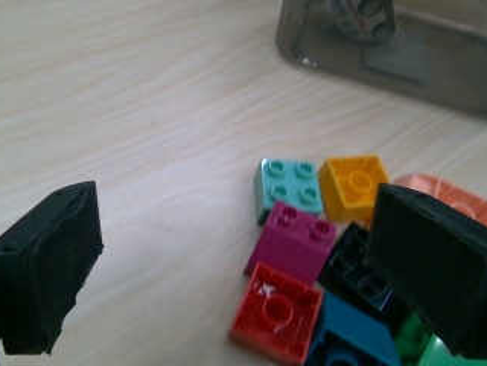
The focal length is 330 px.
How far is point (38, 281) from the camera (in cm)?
6.4
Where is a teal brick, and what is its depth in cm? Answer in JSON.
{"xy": [286, 183], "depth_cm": 18.0}
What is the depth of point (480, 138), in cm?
23.7
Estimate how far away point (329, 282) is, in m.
0.162
